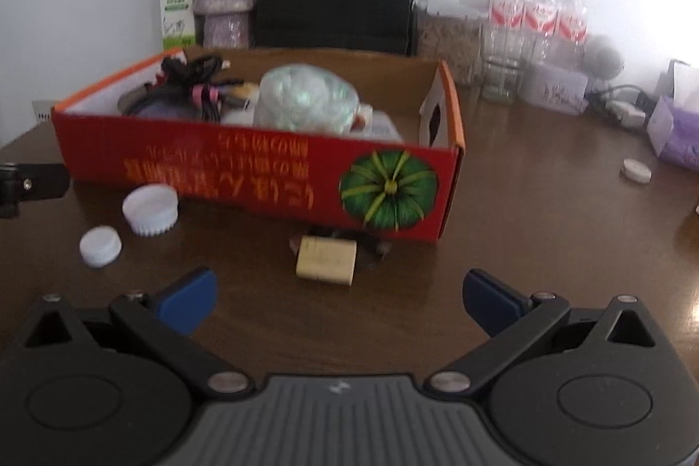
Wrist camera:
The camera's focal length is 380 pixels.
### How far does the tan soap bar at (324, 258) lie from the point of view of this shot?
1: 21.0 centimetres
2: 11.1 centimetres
1

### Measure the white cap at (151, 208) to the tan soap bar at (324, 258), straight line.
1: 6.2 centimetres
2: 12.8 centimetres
2

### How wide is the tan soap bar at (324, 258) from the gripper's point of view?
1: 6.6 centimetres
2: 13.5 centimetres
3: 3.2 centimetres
3

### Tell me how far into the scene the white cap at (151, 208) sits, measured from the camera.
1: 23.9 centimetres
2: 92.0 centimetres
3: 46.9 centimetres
1

